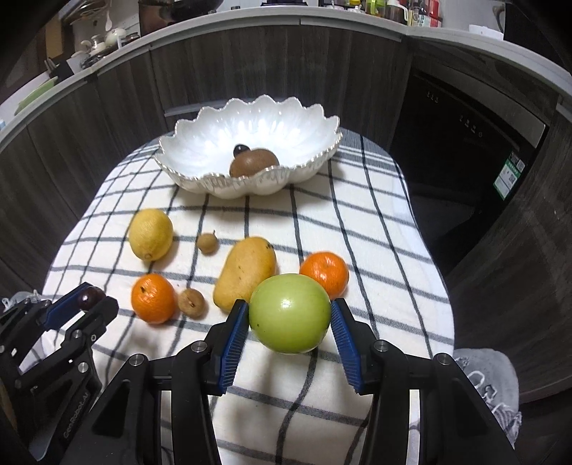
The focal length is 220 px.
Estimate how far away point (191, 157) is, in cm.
32.9
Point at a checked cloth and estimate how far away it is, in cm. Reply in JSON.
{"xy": [289, 409], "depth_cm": 14.5}
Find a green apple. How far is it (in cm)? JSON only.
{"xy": [290, 310], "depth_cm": 9.7}
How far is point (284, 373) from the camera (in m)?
0.164
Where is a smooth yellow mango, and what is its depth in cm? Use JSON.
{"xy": [251, 262], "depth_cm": 19.1}
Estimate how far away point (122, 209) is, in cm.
28.2
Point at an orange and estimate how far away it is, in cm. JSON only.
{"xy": [326, 268], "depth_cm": 18.6}
